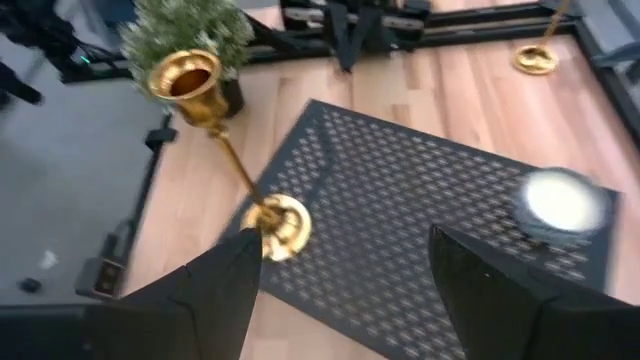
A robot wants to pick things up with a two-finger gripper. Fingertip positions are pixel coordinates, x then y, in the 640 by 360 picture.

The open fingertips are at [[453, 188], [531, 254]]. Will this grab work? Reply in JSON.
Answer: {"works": false, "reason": "slips"}

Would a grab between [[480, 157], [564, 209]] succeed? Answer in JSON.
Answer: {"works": false, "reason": "finger_hits_object"}

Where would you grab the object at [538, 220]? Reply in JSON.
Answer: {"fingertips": [[507, 180], [592, 248]]}

